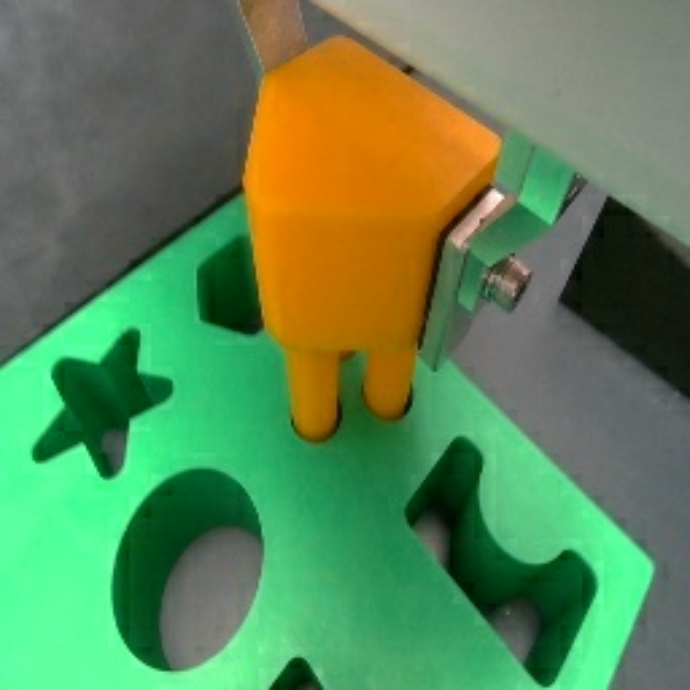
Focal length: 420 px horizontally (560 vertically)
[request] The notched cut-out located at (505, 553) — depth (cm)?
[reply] It's 15.3 centimeters away.
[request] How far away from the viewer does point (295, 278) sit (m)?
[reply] It's roughly 0.113 meters from the lens.
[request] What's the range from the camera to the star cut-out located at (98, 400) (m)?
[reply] Depth: 0.208 meters.
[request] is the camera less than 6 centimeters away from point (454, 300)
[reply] nope
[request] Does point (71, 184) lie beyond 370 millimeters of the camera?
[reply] nope
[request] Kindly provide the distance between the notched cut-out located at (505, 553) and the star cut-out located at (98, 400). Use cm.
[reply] 19.2 centimeters or so.
